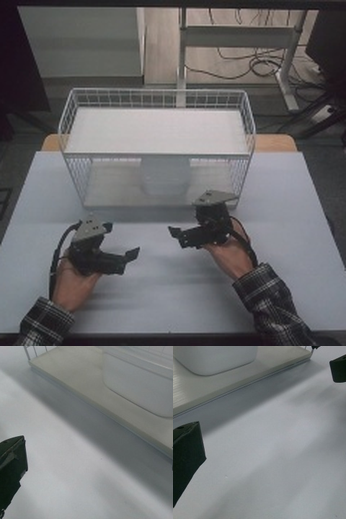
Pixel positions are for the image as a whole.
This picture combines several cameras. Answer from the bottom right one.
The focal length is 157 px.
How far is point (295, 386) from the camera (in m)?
0.264
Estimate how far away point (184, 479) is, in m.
0.063
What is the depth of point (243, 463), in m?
0.162
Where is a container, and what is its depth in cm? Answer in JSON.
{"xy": [213, 357], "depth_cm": 19.9}
